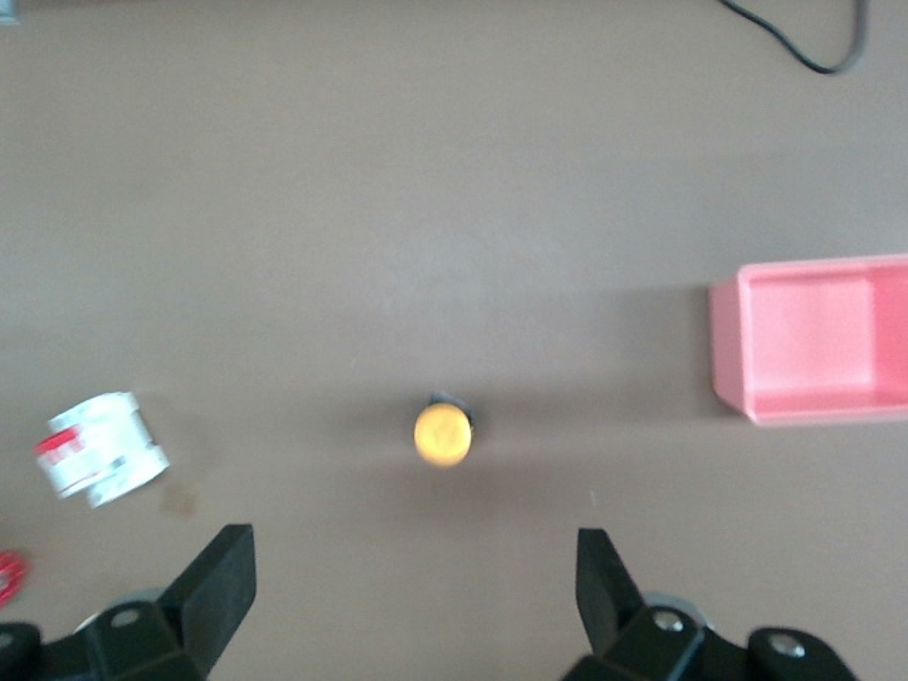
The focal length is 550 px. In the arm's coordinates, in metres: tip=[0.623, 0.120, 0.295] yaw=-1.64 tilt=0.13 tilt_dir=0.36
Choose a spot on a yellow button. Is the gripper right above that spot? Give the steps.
Yellow button: at (443, 433)
Where the gripper would land: (455, 430)
Offset right in the picture ~ -0.008 m
Offset up in the picture ~ -0.002 m
Picture right, in the arm's axes = (cos(yaw), sin(yaw)) = (cos(-1.64), sin(-1.64)) = (-0.069, -0.998)
Picture up, in the arm's axes = (-sin(yaw), cos(yaw)) = (0.998, -0.069)
Move = offset right * picture right + offset up * picture up = -0.008 * (-0.069, -0.998) + (-0.002) * (0.998, -0.069) = (-0.001, 0.008) m
Target = tip + move = (0.623, 0.120) + (-0.001, 0.008) = (0.622, 0.128) m
Length of the move = sqrt((-0.001)**2 + 0.008**2) = 0.008 m
Lined up (within 0.02 m)? 0.008 < 0.02, so yes
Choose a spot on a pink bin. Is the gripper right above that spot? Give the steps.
Pink bin: at (809, 334)
Where the gripper would land: (455, 430)
Offset right in the picture ~ 0.289 m
Offset up in the picture ~ 0.064 m
Picture right, in the arm's axes = (cos(yaw), sin(yaw)) = (cos(-1.64), sin(-1.64)) = (-0.069, -0.998)
Picture up, in the arm's axes = (-sin(yaw), cos(yaw)) = (0.998, -0.069)
Move = offset right * picture right + offset up * picture up = 0.289 * (-0.069, -0.998) + 0.064 * (0.998, -0.069) = (0.044, -0.293) m
Target = tip + move = (0.623, 0.120) + (0.044, -0.293) = (0.667, -0.173) m
Length of the move = sqrt(0.044**2 + (-0.293)**2) = 0.296 m
Lined up (within 0.02 m)? 0.296 >= 0.02, so no
